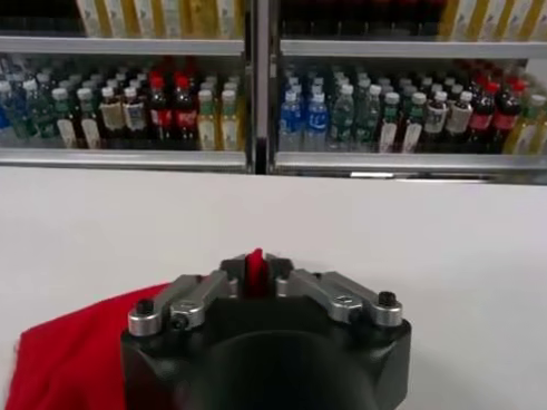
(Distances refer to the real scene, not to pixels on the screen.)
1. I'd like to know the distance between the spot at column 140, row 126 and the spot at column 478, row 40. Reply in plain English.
approx 99 centimetres
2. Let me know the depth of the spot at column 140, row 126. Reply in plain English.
112 centimetres, roughly.
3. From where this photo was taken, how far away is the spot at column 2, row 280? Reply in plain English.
The spot at column 2, row 280 sits about 21 centimetres away.
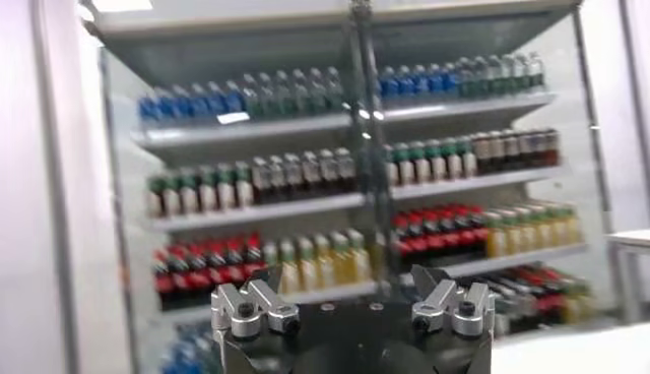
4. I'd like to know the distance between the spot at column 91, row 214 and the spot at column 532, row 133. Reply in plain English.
approx 231 centimetres
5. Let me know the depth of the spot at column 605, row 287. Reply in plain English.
152 centimetres, roughly.
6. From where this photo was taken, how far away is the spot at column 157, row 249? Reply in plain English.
The spot at column 157, row 249 sits about 138 centimetres away.
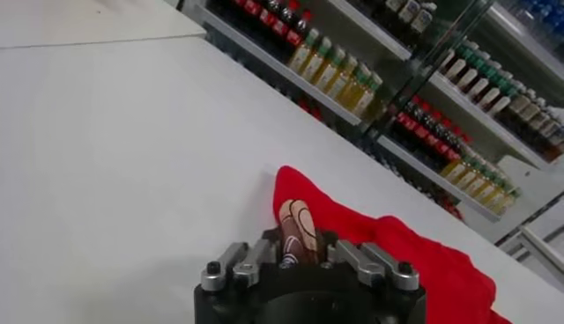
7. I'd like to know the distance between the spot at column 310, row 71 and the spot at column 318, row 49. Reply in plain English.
approx 10 centimetres
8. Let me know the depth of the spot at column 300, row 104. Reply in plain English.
143 centimetres, roughly.
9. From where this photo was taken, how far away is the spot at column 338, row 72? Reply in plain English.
The spot at column 338, row 72 sits about 132 centimetres away.
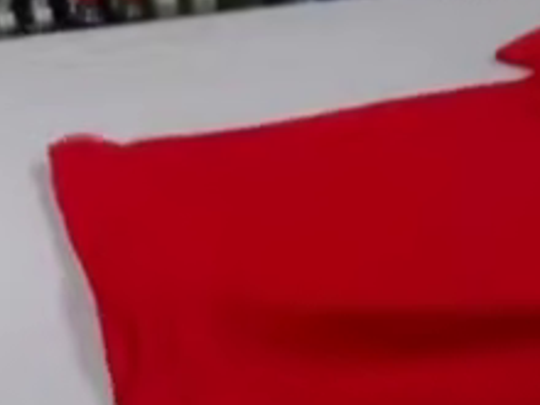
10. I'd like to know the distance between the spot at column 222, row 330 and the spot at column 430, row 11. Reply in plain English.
approx 43 centimetres
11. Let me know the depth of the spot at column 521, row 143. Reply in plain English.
47 centimetres, roughly.
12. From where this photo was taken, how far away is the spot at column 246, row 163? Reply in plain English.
The spot at column 246, row 163 sits about 45 centimetres away.
